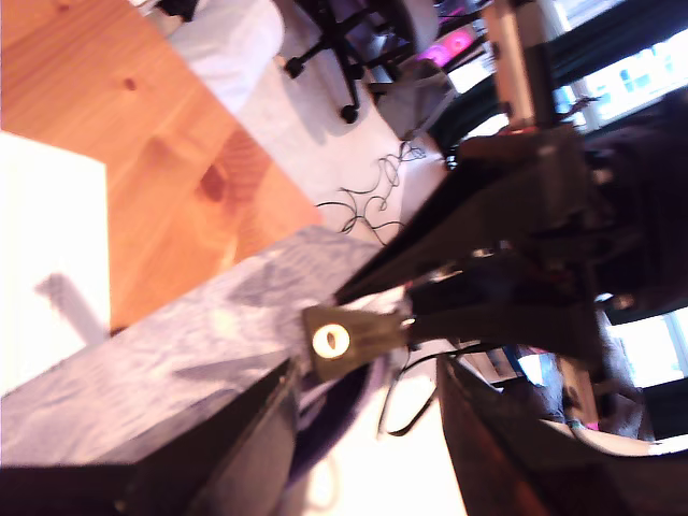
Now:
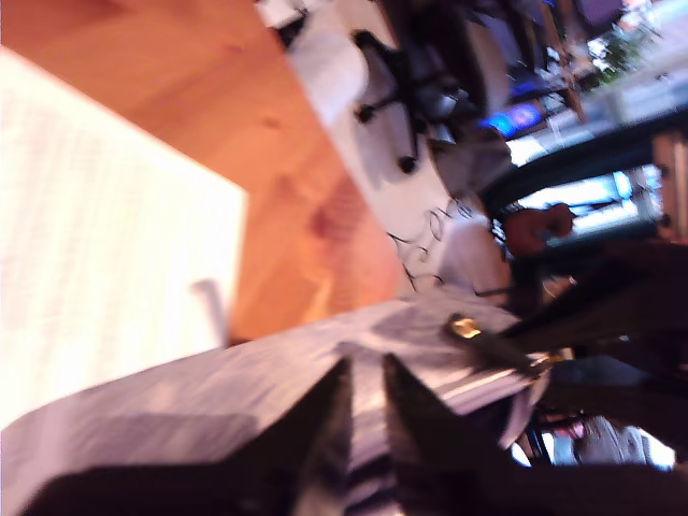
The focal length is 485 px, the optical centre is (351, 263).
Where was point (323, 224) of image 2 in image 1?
[218, 185]
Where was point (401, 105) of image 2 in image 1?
[331, 52]
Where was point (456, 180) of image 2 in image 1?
[403, 121]
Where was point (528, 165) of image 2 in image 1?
[467, 93]
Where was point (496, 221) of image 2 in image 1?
[451, 158]
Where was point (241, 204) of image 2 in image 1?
[105, 178]
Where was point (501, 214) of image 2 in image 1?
[455, 149]
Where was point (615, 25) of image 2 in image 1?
out of view
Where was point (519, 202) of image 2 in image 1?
[470, 133]
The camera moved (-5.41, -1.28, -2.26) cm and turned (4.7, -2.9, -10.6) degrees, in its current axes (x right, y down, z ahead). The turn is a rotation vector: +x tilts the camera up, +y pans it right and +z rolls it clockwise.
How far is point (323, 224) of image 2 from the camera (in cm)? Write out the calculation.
In image 1: (218, 185)
Lens distortion: small
Corrected for the turn = (218, 185) rotated by (-4.7, 2.9, 10.6) degrees = (258, 206)
Shift in x = 258 - 323 = -65 px
Pixels from centre = 258 - 351 = -93 px
Depth = (focal length * move right - pixels from centre * move ahead) / shift = (485 * (-5.41) - (-93) * (-2.26)) / (-65) = (-2623.85 - 210.18) / (-65) = -2834.03 / (-65) = 43.6 cm
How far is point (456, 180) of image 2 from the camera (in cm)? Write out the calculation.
In image 1: (403, 121)
Lens distortion: small
Corrected for the turn = (403, 121) rotated by (-4.7, 2.9, 10.6) degrees = (448, 176)
Shift in x = 448 - 456 = -8 px, too small to triangulate
Estimated depth: about 298.2 cm
